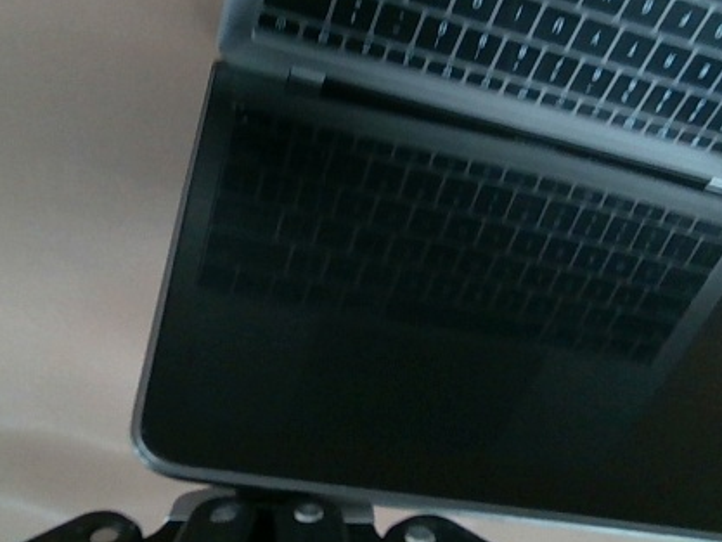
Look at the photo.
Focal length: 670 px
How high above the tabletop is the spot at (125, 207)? 0 in
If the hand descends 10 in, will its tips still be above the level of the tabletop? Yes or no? No
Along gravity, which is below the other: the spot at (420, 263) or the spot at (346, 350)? The spot at (420, 263)
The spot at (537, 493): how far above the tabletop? 8 in
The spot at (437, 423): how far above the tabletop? 7 in
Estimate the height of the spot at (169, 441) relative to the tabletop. 8 in
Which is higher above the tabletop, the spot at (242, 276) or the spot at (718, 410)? The spot at (718, 410)
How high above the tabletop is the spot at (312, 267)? 5 in
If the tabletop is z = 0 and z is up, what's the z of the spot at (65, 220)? 0 in
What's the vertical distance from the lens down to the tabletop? 11 in
